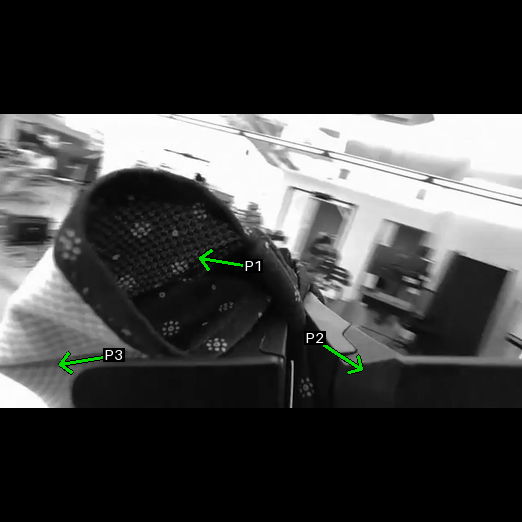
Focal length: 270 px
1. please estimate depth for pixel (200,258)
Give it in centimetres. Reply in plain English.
8.7 cm or so.
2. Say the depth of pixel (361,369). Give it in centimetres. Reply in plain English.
Estimated at 4.8 cm.
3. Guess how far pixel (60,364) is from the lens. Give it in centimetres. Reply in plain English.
That's 8.3 cm.
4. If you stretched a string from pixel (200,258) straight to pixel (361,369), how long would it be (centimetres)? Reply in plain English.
Approximately 5.8 cm.
